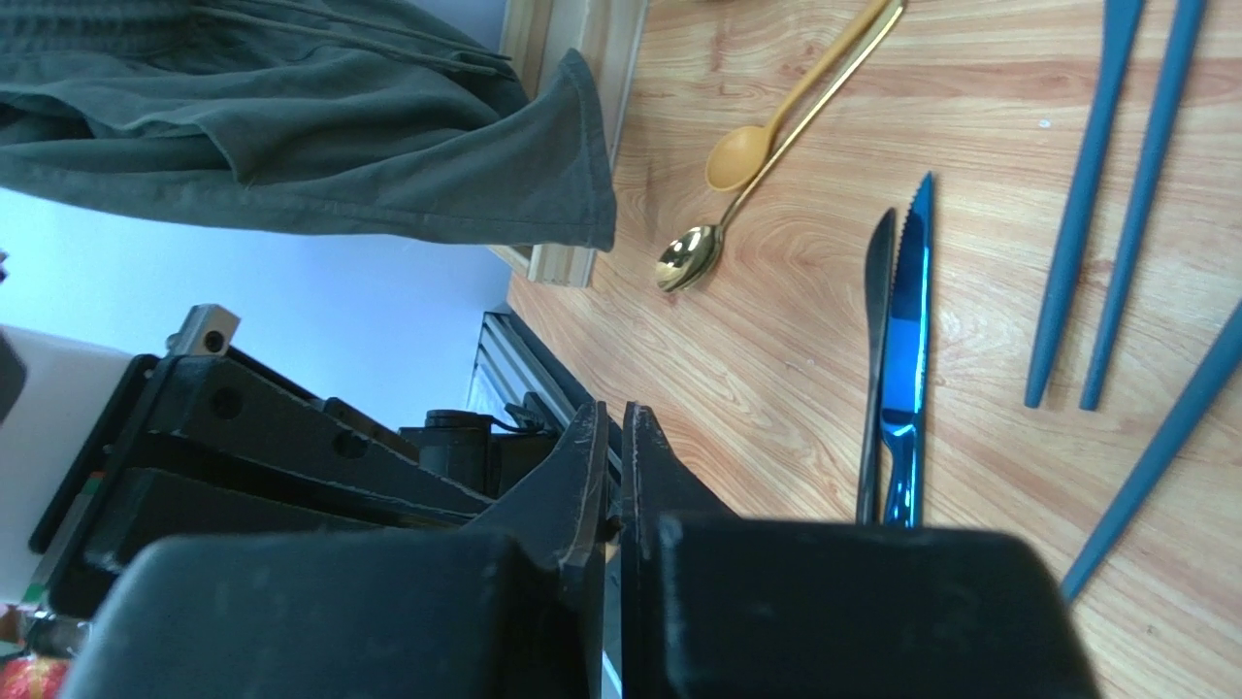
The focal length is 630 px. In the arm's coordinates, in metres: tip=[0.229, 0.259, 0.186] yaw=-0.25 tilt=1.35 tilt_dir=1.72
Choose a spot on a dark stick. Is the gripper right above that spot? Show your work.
Dark stick: at (1223, 357)
Where the gripper would land: (1020, 445)
Error right in the picture ≈ 0.063 m
Error up in the picture ≈ 0.020 m
Picture right, in the arm's axes = (cos(yaw), sin(yaw)) = (cos(-0.25), sin(-0.25)) = (0.969, -0.247)
Picture up, in the arm's axes = (-sin(yaw), cos(yaw)) = (0.247, 0.969)
Move = error right × picture right + error up × picture up = 0.063 × (0.969, -0.247) + 0.020 × (0.247, 0.969) = (0.066, 0.004) m
New position = tip + move = (0.229, 0.259) + (0.066, 0.004) = (0.295, 0.263) m
Length of the move = √(0.066² + 0.004²) = 0.066 m
Lined up (within 0.02 m)? 0.066 ≥ 0.02, so no
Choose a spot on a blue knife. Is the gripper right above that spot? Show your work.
Blue knife: at (903, 382)
Where the gripper would land: (1020, 445)
Error right in the picture ≈ -0.042 m
Error up in the picture ≈ 0.031 m
Picture right, in the arm's axes = (cos(yaw), sin(yaw)) = (cos(-0.25), sin(-0.25)) = (0.969, -0.247)
Picture up, in the arm's axes = (-sin(yaw), cos(yaw)) = (0.247, 0.969)
Move = error right × picture right + error up × picture up = -0.042 × (0.969, -0.247) + 0.031 × (0.247, 0.969) = (-0.033, 0.040) m
New position = tip + move = (0.229, 0.259) + (-0.033, 0.040) = (0.196, 0.299) m
Length of the move = √((-0.033)² + 0.040²) = 0.052 m
Lined up (within 0.02 m)? 0.052 ≥ 0.02, so no
